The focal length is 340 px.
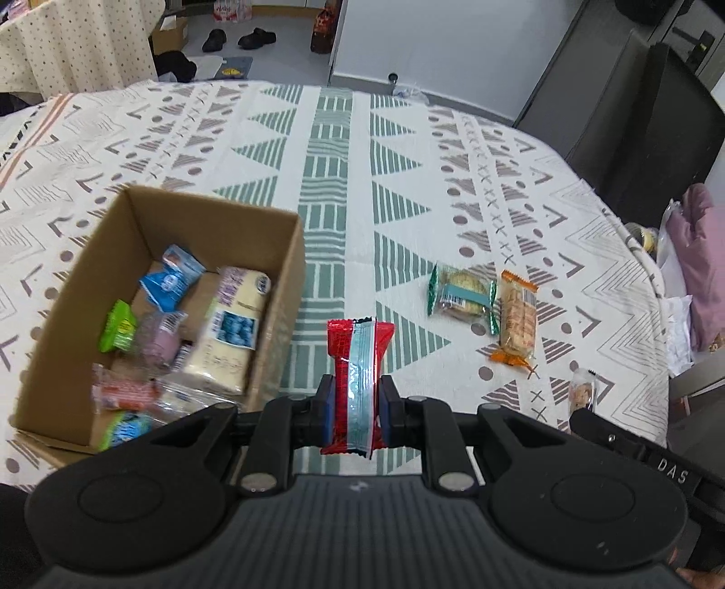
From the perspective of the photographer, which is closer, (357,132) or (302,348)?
(302,348)

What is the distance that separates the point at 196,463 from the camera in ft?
0.203

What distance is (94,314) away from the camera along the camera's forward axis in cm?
20.0

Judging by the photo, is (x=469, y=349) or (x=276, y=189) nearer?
(x=469, y=349)

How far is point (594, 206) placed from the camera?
1.390 ft

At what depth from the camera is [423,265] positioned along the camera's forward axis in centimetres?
34.5

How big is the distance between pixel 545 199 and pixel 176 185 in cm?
50.9

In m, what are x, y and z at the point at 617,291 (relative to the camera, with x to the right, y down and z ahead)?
(0.359, -0.015, 0.364)

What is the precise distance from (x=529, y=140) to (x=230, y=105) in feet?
1.704

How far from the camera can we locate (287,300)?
212 mm

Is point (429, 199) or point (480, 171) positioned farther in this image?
point (480, 171)

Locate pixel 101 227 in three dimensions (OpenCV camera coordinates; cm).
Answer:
(-18.8, -5.6, 19.1)

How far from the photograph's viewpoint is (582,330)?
1.123 ft

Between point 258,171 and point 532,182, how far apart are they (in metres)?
0.400

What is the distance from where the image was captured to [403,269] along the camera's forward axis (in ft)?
1.109

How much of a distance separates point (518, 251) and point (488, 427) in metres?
0.351

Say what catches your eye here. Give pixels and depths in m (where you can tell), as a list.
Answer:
- cardboard box (277,326): 0.193 m
- red snack packet (359,363): 0.142 m
- dark chair (644,118)
- green-edged cookie pack (460,297): 0.312 m
- orange cracker pack (517,317): 0.311 m
- round table (408,150): 0.434 m

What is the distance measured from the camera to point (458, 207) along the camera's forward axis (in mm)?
395
